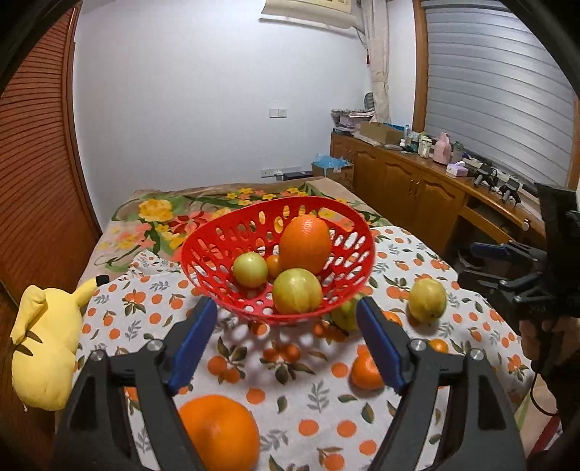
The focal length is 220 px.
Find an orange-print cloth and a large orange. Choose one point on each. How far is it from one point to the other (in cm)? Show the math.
Orange-print cloth: at (315, 419), depth ≈ 17.4 cm
Large orange: at (305, 242), depth ≈ 29.2 cm
Offset across the image ≈ 18.2 cm
Depth offset = 29.2 - 17.4 = 11.8 cm
Distance = √(offset across the image² + depth offset²) = √(18.2² + 11.8²) = 21.7 cm
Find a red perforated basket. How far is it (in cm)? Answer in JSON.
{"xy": [254, 228], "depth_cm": 38.3}
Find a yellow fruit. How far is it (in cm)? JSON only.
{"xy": [427, 298], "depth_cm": 24.7}
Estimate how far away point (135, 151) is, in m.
1.550
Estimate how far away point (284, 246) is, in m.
0.304
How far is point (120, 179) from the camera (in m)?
1.617
